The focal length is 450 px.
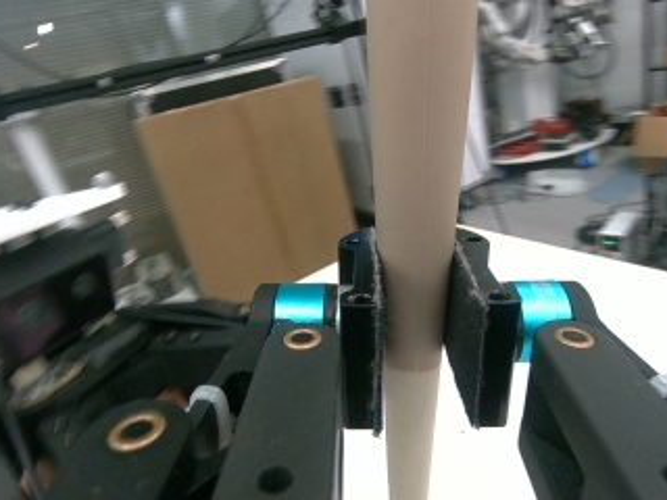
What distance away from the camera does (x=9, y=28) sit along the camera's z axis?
2.072m

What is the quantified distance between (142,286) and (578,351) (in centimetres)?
236.0

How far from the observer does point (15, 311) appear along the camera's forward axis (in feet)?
0.500

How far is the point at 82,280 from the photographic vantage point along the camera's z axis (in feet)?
0.558

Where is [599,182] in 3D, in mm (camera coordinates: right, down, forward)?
(1490, -380, 2436)

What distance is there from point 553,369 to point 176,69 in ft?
3.867

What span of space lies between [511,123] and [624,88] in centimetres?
81.4

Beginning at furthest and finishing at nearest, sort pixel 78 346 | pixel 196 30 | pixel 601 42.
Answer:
pixel 601 42 → pixel 196 30 → pixel 78 346

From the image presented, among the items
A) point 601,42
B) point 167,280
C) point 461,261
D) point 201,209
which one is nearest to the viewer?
point 461,261

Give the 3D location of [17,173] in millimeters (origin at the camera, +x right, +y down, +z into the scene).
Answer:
(-1471, -356, 2202)

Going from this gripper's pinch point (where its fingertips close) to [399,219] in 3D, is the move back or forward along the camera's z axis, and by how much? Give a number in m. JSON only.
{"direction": "back", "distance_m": 0.026}

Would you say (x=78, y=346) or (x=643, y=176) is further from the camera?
(x=643, y=176)

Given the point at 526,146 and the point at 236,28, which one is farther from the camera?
the point at 526,146

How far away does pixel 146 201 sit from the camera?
7.966 ft

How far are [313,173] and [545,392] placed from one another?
200.8 centimetres

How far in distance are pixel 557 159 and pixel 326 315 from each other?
3092 millimetres

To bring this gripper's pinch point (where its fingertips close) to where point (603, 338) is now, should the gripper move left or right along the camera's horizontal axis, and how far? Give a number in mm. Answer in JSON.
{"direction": "right", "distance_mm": 26}

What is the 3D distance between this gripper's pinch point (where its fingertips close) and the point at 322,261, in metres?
2.048

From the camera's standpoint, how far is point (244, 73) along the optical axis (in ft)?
6.809

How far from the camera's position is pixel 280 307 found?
8.9 cm

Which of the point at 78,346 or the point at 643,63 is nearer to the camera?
the point at 78,346

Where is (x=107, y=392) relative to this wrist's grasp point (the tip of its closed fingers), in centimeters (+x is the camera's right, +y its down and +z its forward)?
(-9.3, 4.2, 4.8)

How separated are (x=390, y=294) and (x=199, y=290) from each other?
2156 mm

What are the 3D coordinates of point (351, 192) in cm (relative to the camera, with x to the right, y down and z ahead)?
(10.5, -32.6, 258.1)

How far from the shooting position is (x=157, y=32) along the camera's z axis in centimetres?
235.3

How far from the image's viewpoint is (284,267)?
6.838 ft

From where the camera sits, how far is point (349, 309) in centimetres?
7.9
